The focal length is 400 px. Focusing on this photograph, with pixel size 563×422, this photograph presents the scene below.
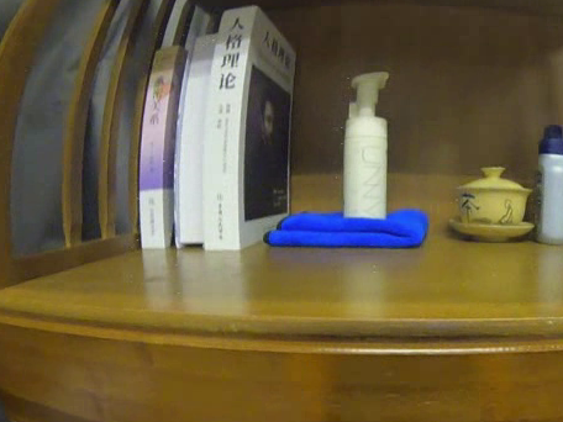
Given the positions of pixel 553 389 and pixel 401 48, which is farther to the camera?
pixel 401 48

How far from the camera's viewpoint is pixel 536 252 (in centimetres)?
28.4

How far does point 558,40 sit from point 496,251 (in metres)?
0.389

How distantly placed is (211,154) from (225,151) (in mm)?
14

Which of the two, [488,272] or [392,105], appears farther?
[392,105]

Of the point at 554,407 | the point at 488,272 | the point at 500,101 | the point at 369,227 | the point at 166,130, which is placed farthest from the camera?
the point at 500,101

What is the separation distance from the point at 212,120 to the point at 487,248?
277 millimetres

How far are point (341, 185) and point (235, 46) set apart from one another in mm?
240

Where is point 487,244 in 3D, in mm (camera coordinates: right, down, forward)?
(183, 31, 329)

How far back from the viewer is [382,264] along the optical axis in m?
0.258

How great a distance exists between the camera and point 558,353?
0.113 metres

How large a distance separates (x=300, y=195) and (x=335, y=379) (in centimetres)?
38.8

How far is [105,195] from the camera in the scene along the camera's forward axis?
14.24 inches

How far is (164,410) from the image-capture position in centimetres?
15.6

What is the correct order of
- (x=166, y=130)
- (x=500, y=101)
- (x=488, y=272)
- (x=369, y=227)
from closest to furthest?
1. (x=488, y=272)
2. (x=369, y=227)
3. (x=166, y=130)
4. (x=500, y=101)

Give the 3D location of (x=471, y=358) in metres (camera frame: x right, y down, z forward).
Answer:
(0.066, 0.060, 0.123)

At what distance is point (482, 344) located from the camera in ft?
0.412

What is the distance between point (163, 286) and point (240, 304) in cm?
6.6

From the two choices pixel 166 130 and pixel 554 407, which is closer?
pixel 554 407

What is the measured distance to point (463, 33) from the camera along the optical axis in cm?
45.4

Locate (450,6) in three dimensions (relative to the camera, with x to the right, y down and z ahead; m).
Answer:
(0.192, -0.336, 0.457)

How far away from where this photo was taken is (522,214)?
34.4 cm

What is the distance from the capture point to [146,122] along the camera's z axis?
0.397 meters
